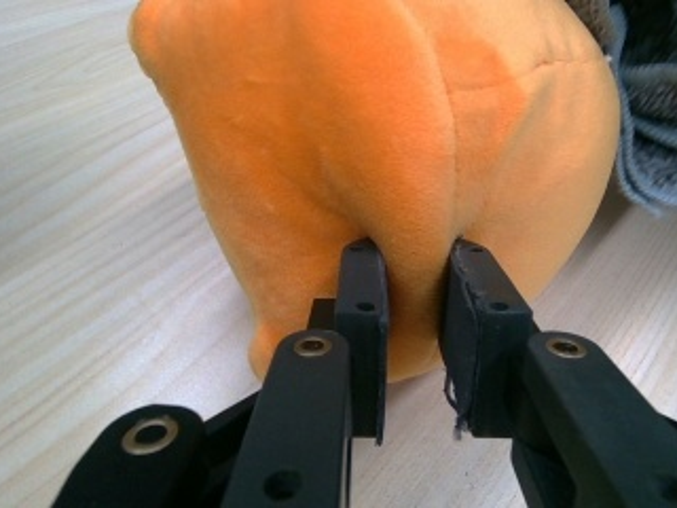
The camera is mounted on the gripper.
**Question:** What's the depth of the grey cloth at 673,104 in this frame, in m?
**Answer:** around 0.155 m

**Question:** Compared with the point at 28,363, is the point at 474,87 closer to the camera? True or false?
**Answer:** true

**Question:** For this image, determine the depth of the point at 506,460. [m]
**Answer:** around 0.136 m

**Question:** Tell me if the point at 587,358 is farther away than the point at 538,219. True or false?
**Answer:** false

